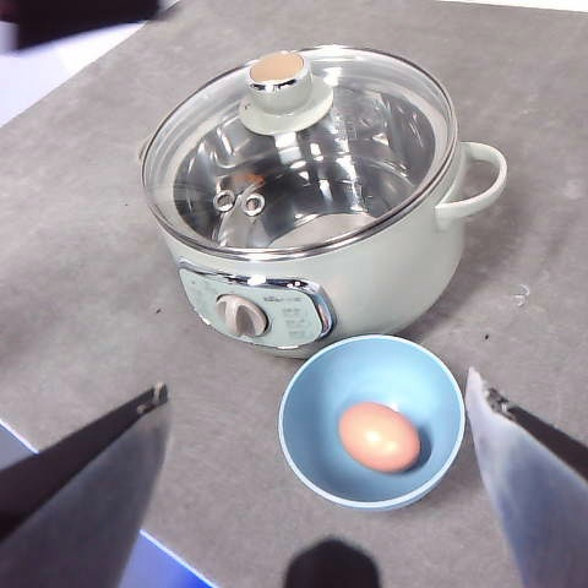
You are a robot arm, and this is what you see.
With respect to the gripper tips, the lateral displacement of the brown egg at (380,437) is 38 millimetres to the right.
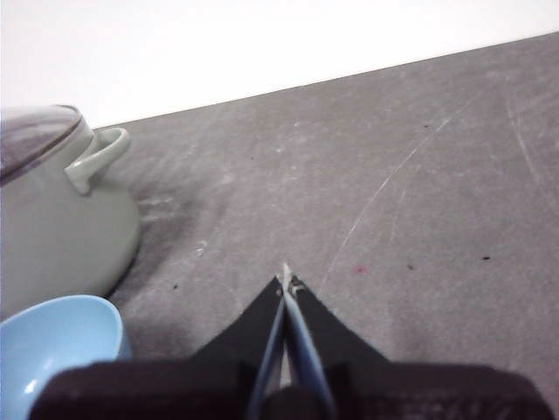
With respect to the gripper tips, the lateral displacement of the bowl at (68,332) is 150 millimetres to the left.
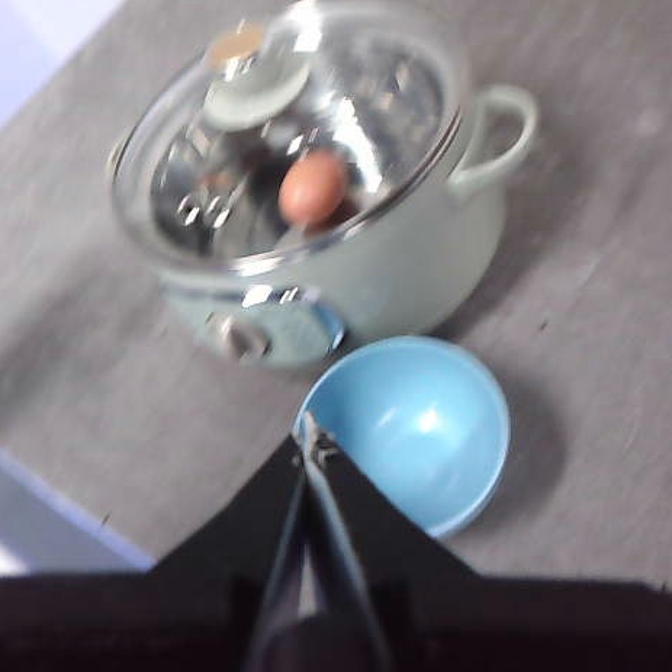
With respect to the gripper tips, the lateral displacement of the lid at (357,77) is 35 millimetres to the right.
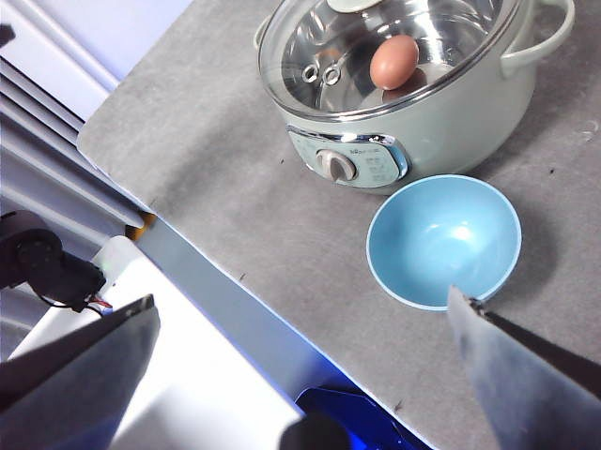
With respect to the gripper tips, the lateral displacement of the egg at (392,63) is 83 millimetres to the right.
